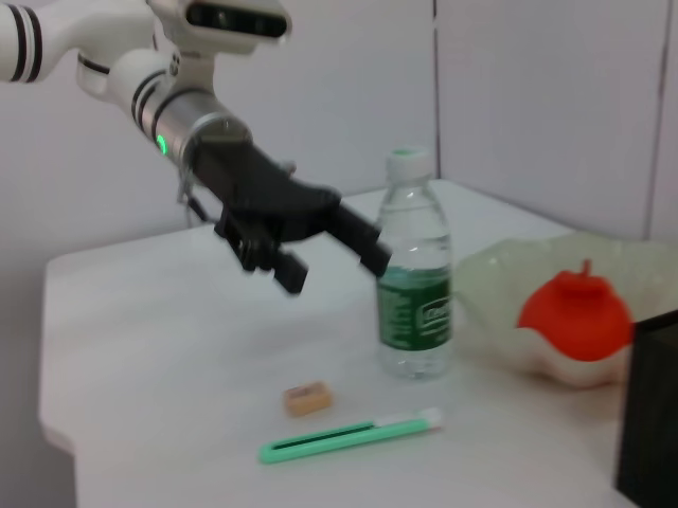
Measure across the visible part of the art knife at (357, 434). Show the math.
Real span ≈ 12.9 cm
Edge pixels: (259, 455), (441, 418)
Span in pixels = sqrt((441 - 259)^2 + (455 - 418)^2) = 186 px
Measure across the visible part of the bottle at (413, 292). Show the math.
Real span ≈ 17.8 cm
Edge pixels: (413, 150), (413, 378)
Span in pixels = 378 - 150 = 228 px
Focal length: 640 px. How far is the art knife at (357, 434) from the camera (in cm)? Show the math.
Depth = focal length * real span / span in pixels = 640 * 12.9 / 186 = 44.4 cm
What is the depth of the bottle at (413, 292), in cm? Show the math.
Depth = focal length * real span / span in pixels = 640 * 17.8 / 228 = 50.0 cm
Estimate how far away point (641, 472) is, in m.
0.360
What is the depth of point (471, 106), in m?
0.928
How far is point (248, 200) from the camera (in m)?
0.418
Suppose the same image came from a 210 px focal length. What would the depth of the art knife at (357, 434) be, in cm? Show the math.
Depth = focal length * real span / span in pixels = 210 * 12.9 / 186 = 14.6 cm
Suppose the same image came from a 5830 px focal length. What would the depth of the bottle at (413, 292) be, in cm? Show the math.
Depth = focal length * real span / span in pixels = 5830 * 17.8 / 228 = 455.1 cm
